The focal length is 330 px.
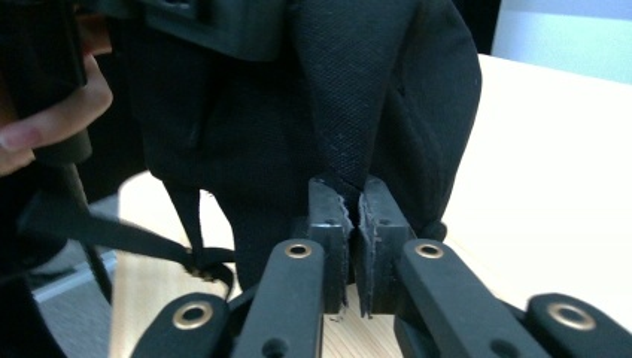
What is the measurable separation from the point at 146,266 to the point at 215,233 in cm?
6.5

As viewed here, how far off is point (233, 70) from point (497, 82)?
0.451 metres

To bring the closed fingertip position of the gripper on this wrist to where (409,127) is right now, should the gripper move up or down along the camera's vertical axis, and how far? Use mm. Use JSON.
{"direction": "up", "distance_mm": 25}

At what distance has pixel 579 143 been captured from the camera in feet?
1.042

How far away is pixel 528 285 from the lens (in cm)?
21.1

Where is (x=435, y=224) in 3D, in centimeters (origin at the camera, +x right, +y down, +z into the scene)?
(5.8, 2.2, 15.6)

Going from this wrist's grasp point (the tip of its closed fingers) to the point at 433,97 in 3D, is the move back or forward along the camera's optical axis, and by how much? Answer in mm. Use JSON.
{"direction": "forward", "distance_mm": 30}

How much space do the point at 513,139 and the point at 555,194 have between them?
9.2 cm

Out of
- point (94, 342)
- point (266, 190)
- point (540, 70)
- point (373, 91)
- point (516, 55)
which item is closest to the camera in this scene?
point (373, 91)

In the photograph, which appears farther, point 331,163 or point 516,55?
point 516,55

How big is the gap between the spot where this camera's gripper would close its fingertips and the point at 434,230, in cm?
6.5

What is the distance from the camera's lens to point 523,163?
12.18 inches

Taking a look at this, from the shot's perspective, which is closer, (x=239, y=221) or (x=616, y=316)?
(x=239, y=221)

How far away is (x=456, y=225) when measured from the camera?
0.863ft

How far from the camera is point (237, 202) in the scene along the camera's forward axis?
0.462 ft

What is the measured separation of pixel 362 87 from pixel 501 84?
0.452m

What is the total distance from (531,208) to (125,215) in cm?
39.9

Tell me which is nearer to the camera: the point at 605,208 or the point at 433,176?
the point at 433,176

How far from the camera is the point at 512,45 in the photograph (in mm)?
1305

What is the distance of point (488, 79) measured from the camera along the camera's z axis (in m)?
0.469

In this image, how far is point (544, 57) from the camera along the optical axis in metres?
1.236

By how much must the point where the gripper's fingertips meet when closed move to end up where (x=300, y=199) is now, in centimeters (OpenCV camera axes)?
(-1.5, 0.2, 2.1)

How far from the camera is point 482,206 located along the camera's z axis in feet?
0.901

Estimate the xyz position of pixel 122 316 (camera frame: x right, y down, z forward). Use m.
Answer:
(-0.150, 0.108, 0.251)

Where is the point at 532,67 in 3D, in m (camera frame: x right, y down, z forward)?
(0.322, -0.164, 0.477)

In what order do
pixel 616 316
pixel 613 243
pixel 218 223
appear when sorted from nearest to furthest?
pixel 616 316 → pixel 613 243 → pixel 218 223

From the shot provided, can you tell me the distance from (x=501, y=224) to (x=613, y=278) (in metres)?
0.071
